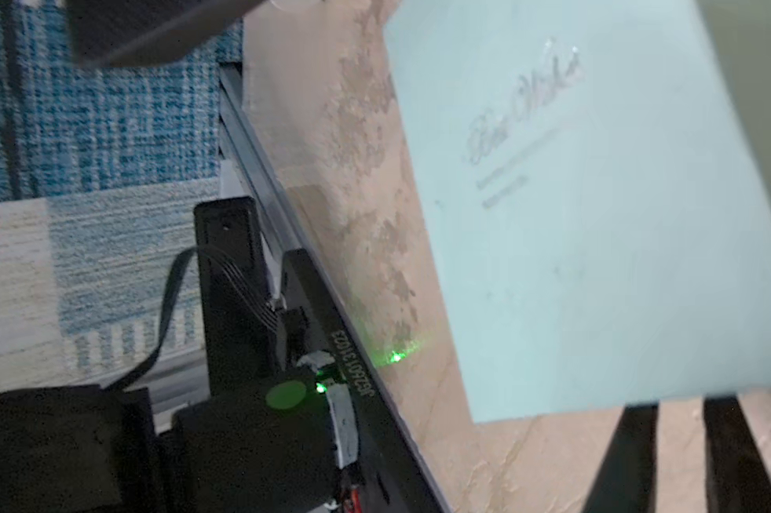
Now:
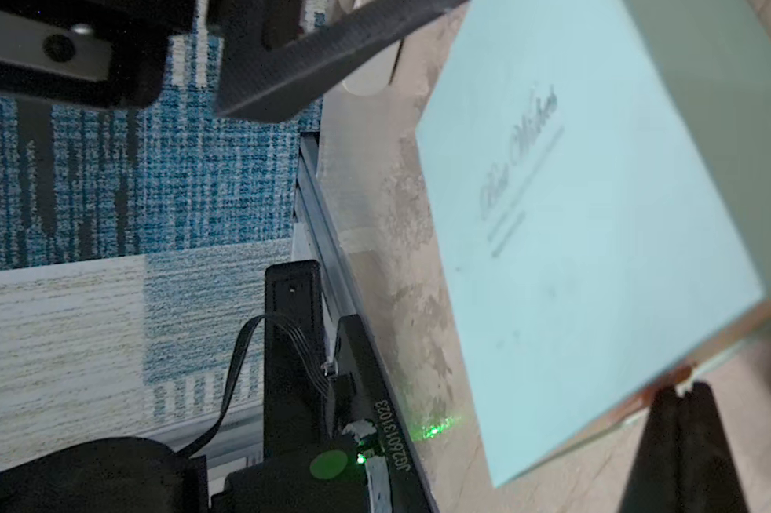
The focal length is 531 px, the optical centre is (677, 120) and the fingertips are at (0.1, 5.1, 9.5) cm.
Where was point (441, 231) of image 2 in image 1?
[416, 165]
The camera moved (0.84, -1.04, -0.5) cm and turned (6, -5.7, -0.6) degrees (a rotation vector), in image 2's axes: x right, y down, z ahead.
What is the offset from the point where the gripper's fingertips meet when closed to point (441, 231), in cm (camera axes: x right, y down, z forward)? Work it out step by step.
In image 1: (416, 165)
Lens distortion: small, but non-square pixels can throw off triangulation
Depth by eye ≈ 13.6 cm
Right of the camera ≈ -6.0 cm
Down from the camera ≈ 2.6 cm
Offset = (right, down, depth) - fingertips = (-6.0, 2.6, 13.6) - (0.1, 5.1, 9.5) = (-6.1, -2.5, 4.1) cm
Would closing now pinch that exact spot? no
